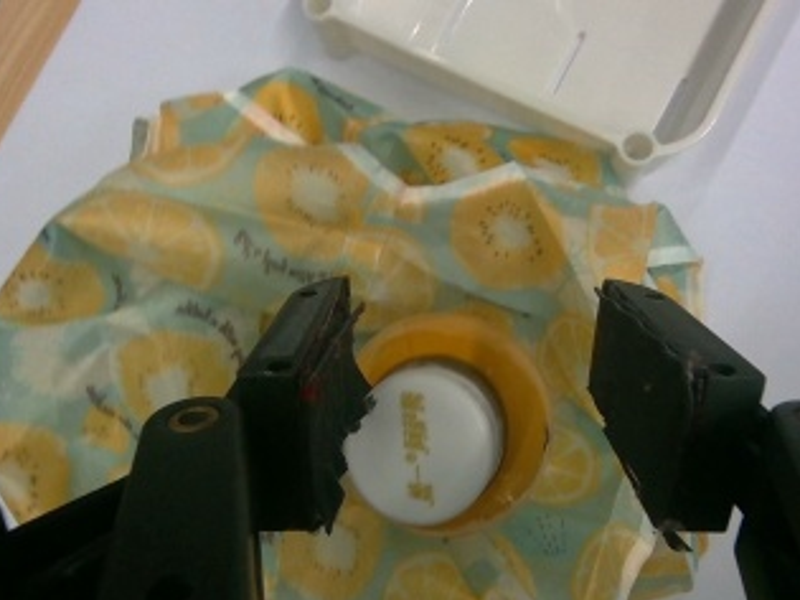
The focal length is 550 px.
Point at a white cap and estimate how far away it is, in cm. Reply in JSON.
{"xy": [425, 443], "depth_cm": 11.5}
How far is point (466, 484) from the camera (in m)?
0.113
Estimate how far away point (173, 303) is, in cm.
21.3
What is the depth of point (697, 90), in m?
0.268
